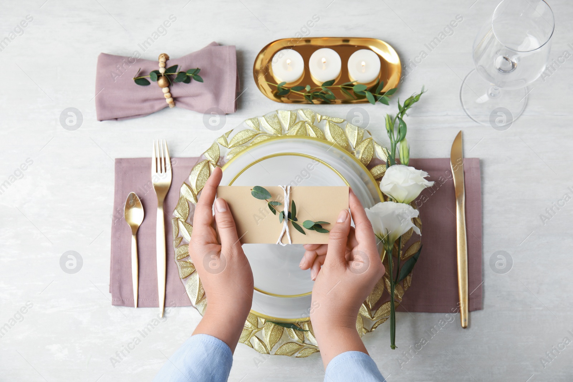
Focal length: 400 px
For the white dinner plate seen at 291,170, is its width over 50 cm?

no

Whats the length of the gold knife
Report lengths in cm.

23.8 cm

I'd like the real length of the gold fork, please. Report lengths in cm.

22.1 cm

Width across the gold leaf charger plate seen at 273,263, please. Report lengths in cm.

27.5 cm

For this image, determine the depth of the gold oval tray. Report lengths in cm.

51.5 cm

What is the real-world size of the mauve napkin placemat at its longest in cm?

45.6 cm

